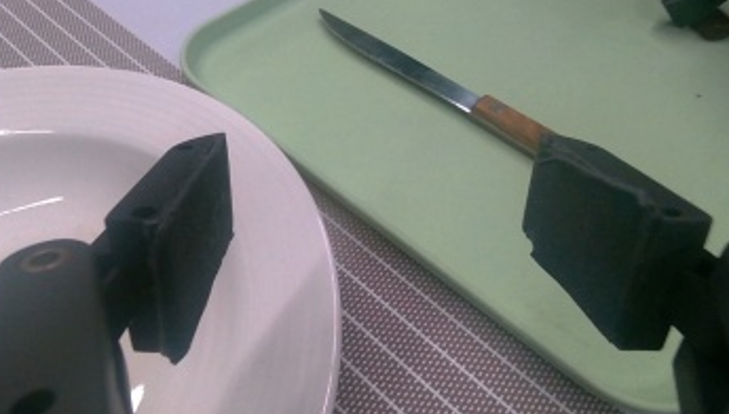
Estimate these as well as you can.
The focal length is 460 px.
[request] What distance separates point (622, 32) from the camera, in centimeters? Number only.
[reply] 27.7
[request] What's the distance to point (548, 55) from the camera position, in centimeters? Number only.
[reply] 25.9
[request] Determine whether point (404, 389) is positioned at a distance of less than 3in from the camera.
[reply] no
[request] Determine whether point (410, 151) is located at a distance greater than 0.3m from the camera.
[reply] no
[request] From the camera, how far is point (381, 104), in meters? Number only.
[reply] 0.226
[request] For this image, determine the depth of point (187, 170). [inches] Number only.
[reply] 3.5
